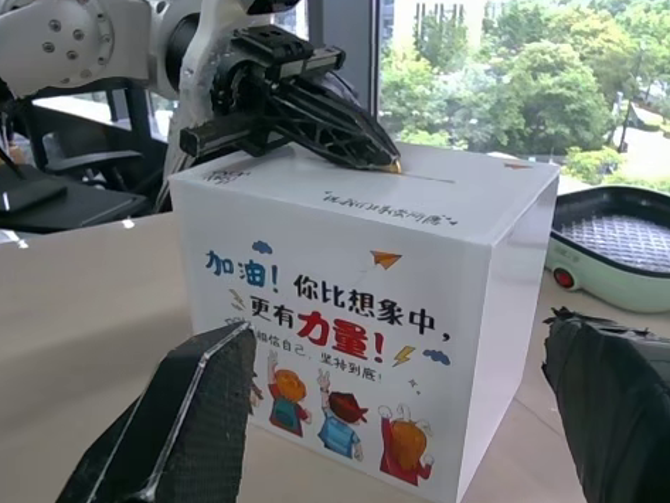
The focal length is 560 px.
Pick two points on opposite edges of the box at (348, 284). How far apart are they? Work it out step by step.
True span ≈ 15.5 cm
Edges: (322, 454), (366, 172)
Span in pixels = √((366 − 322)² + (454 − 172)²) = 285 px
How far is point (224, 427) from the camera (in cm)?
8.3
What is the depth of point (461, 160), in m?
0.31
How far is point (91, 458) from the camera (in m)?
0.07
